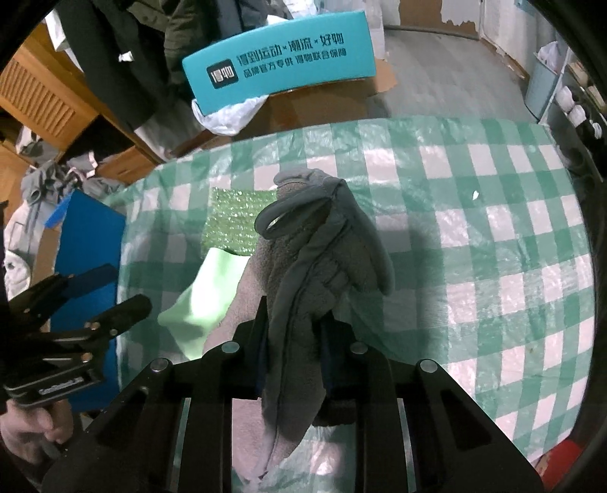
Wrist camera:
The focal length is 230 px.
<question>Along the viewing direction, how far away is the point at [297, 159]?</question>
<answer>around 0.234 m</answer>
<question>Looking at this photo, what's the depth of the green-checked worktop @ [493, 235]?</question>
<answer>around 0.161 m</answer>
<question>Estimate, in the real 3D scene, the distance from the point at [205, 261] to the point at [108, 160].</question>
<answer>around 1.033 m</answer>
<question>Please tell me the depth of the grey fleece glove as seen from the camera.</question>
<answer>around 0.097 m</answer>
